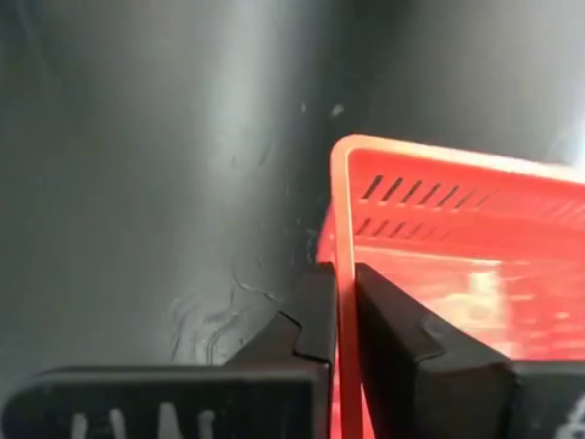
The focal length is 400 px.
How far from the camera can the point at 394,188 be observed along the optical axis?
13.3 cm

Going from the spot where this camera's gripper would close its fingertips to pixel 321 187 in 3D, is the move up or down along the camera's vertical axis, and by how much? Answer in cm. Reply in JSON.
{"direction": "up", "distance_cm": 3.1}

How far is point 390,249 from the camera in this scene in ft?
0.542

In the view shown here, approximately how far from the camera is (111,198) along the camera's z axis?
15.6cm

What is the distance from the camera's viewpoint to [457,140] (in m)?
0.182

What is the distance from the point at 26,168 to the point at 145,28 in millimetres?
83

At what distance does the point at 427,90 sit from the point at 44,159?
0.171m

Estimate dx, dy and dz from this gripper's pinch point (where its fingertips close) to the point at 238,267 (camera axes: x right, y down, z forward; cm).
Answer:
(-3.7, 0.0, 4.3)

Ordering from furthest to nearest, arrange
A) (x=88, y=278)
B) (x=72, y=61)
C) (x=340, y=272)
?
(x=72, y=61)
(x=88, y=278)
(x=340, y=272)

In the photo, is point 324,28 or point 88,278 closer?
point 88,278

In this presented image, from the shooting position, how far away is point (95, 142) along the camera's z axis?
16.4 cm

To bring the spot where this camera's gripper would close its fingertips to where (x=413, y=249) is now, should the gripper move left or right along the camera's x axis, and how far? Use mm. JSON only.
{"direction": "right", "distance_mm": 35}

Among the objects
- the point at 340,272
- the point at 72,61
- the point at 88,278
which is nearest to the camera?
the point at 340,272

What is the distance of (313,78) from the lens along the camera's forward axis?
18.7 cm

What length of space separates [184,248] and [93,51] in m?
0.102

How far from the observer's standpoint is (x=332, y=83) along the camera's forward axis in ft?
0.613

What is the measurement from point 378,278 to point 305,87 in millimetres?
120

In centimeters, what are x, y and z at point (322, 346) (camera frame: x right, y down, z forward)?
(0.5, 2.0, 6.4)

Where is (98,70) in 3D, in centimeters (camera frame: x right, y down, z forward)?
(-8.5, -6.5, 17.7)

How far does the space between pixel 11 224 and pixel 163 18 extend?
11.4cm

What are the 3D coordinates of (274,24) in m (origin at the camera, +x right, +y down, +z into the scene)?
(-0.008, -0.096, 0.196)

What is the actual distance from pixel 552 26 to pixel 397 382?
0.246 metres

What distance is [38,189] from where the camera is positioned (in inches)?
6.09

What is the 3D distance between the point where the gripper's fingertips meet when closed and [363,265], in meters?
0.008

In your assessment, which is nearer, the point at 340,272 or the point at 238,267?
the point at 340,272

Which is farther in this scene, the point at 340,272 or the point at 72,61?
the point at 72,61

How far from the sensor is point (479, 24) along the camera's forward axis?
8.36 inches
